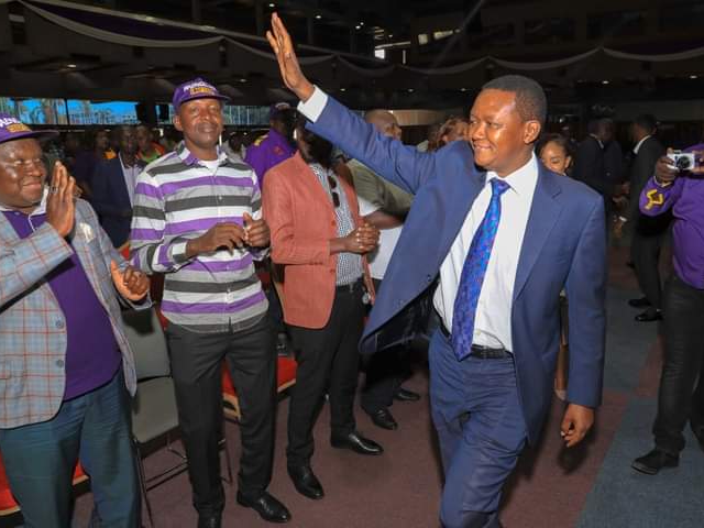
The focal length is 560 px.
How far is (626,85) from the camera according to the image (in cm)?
1640

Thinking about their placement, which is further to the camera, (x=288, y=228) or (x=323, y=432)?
(x=323, y=432)

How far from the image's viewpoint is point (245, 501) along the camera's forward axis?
9.23 feet

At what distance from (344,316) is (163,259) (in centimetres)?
101

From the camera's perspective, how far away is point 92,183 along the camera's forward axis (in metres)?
5.63

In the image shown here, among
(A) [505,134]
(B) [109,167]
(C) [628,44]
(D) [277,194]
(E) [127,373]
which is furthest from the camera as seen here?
(C) [628,44]

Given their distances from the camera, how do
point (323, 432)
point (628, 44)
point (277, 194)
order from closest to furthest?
point (277, 194) < point (323, 432) < point (628, 44)

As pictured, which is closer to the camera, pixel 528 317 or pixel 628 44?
pixel 528 317

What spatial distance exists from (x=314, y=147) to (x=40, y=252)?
1.44 m

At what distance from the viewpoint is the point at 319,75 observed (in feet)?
27.5

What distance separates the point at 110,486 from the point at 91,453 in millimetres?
166

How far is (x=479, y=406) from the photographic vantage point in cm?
200

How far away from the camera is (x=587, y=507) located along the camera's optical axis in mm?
2786

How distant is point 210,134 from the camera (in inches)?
92.8

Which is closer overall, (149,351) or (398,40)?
(149,351)

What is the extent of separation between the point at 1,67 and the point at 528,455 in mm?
6998

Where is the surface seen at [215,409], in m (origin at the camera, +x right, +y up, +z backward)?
(-0.62, -0.66, -2.52)

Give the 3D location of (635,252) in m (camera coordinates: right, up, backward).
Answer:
(2.83, 0.12, -5.47)

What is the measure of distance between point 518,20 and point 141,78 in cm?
1395

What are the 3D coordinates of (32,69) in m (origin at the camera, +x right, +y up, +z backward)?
(-4.16, 2.53, -7.36)

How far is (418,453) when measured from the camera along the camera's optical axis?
332cm

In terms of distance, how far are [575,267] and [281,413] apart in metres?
2.60

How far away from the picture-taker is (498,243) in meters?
1.89
